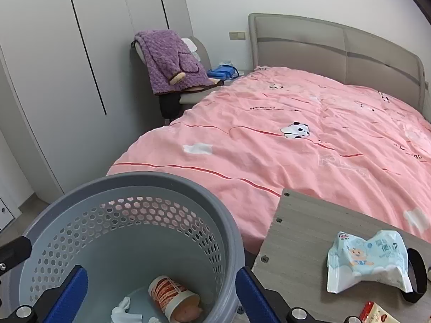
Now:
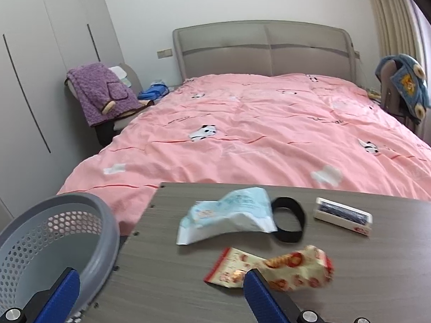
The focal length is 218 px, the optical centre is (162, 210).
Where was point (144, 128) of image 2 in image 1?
[224, 108]
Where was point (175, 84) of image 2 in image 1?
[245, 69]
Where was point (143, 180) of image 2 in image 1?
[235, 171]
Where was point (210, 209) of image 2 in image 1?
[359, 249]
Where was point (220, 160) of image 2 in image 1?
[318, 169]
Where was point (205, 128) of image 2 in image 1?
[298, 126]
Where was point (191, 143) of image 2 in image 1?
[285, 139]
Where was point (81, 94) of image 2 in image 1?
[149, 59]
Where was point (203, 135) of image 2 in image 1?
[298, 134]
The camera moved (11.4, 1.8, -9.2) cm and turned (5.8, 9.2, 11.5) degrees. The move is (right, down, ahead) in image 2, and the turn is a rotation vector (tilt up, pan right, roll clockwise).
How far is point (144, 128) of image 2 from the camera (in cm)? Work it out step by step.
In image 1: (224, 108)
Lens distortion: too large to triangulate
Estimated depth ≈ 85.6 cm
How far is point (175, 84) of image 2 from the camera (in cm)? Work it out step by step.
In image 1: (245, 69)
Lens distortion: too large to triangulate
Estimated depth ≈ 214.6 cm
